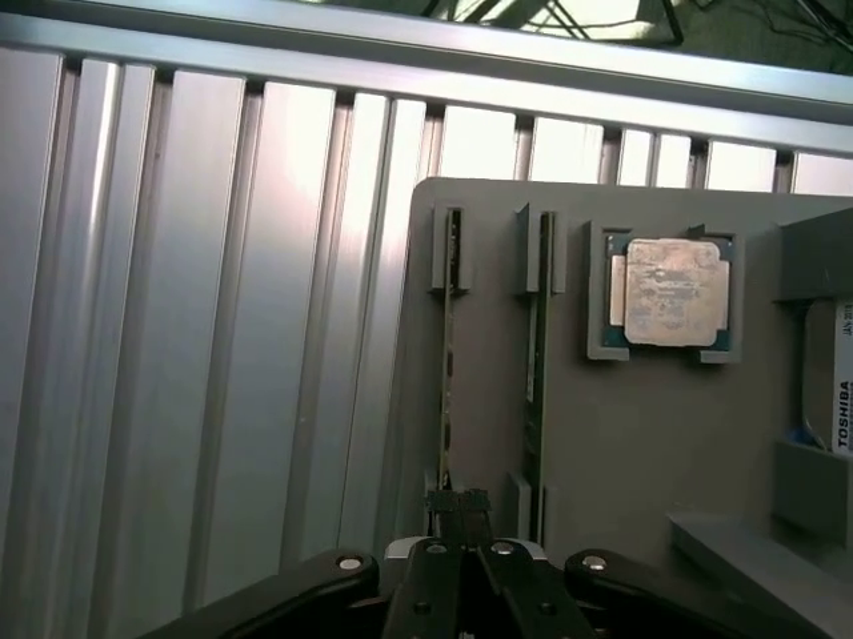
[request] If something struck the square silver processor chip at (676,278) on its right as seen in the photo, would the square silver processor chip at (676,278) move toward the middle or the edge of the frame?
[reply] the middle
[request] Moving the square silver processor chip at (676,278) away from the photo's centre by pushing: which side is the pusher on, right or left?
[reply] left
